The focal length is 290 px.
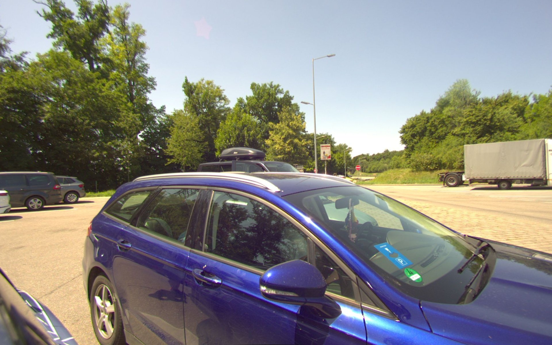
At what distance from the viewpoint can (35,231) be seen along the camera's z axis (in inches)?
309

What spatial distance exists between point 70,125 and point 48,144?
339 centimetres

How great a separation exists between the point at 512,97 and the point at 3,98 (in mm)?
57805

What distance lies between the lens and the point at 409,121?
5048 cm

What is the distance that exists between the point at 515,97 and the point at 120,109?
5145 cm

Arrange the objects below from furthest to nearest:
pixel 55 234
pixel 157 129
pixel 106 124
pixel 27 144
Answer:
1. pixel 157 129
2. pixel 106 124
3. pixel 27 144
4. pixel 55 234

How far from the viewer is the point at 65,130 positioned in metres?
25.7

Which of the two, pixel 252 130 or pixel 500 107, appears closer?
pixel 252 130

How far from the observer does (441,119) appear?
48511 millimetres

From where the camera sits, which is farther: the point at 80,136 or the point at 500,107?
the point at 500,107

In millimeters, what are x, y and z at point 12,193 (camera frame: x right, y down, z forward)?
(-10996, 902, 12149)

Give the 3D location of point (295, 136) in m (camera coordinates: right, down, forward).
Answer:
(2.06, -2.93, 24.62)

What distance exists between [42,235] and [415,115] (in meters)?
53.4

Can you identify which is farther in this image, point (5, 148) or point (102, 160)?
point (102, 160)

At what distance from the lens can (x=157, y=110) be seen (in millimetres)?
43123

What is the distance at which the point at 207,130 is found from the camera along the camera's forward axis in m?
45.7

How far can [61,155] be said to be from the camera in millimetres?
24572

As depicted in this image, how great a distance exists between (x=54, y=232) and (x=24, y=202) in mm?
7051

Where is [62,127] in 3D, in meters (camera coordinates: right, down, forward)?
(-18.08, -3.66, 24.77)

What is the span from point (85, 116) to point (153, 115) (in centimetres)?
1613

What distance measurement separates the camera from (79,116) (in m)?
25.2

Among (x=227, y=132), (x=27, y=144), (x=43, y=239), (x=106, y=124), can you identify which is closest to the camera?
(x=43, y=239)

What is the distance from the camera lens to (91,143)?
25015mm
